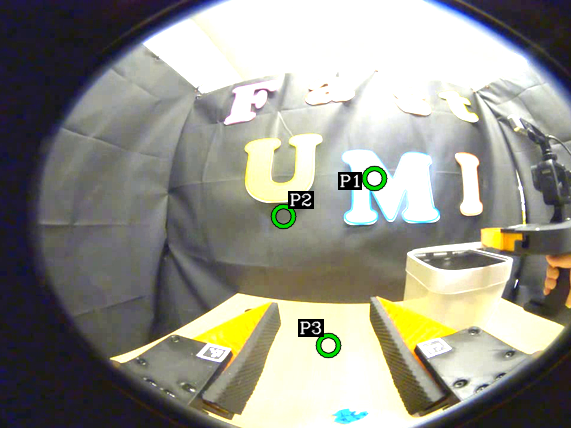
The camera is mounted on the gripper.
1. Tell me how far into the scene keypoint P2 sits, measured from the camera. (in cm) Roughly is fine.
79 cm.
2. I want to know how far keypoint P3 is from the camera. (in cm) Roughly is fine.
42 cm.
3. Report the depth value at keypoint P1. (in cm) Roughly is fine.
69 cm.
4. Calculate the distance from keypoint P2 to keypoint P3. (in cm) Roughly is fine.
57 cm.
